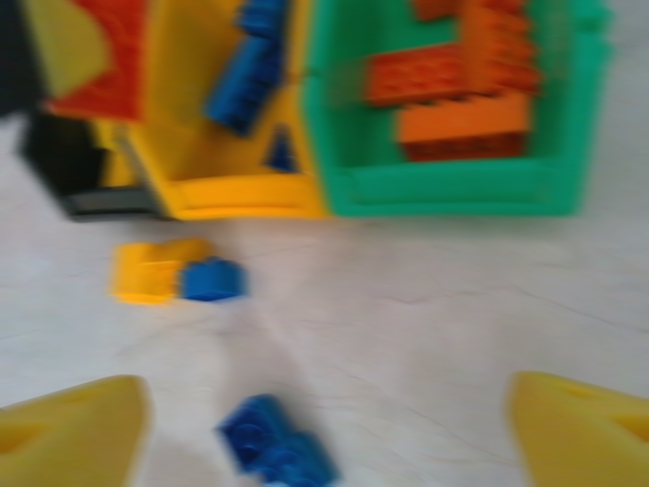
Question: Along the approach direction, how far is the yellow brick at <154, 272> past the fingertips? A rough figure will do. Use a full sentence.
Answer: In the pointing direction, the distance still to close between the jaws and the yellow brick at <154, 272> is 177 mm.

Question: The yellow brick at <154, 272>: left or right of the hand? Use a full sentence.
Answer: In this image, the yellow brick at <154, 272> sits on the gripper's left.

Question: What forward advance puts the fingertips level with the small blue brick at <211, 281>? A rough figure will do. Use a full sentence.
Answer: To be level with the small blue brick at <211, 281>, the gripper must still advance 148 mm.

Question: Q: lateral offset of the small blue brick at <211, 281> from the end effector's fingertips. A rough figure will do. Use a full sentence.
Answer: The side-to-side move that centers the gripper on the small blue brick at <211, 281> is 71 mm left.

